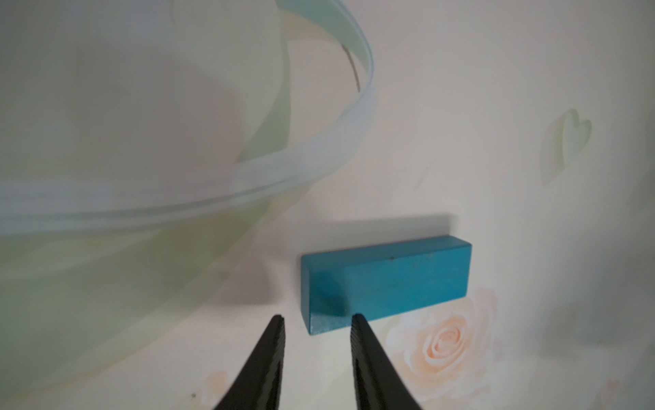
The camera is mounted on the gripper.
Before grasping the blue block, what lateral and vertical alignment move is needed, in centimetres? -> right 2.7; up 0.8
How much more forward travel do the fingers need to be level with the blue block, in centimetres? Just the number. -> 1.7
